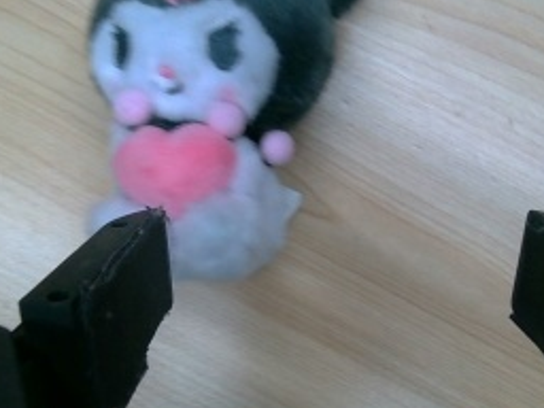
does the spot at pixel 438,98 sit further than 9 centimetres away from the lens Answer: Yes.
I'd like to know which is nearer the camera: the spot at pixel 528,319 or the plush toy located at 200,100. Answer: It's the spot at pixel 528,319.
From where this photo was taken, how far away is the spot at pixel 81,54 in cm? Answer: It's roughly 17.3 centimetres from the lens.
Checking: how far is the spot at pixel 28,73 from my camera right now in cm? Answer: Around 17.3 centimetres.
How far does the spot at pixel 126,41 lie from the point of view of this shot in cm? Answer: The spot at pixel 126,41 sits about 12.9 centimetres away.
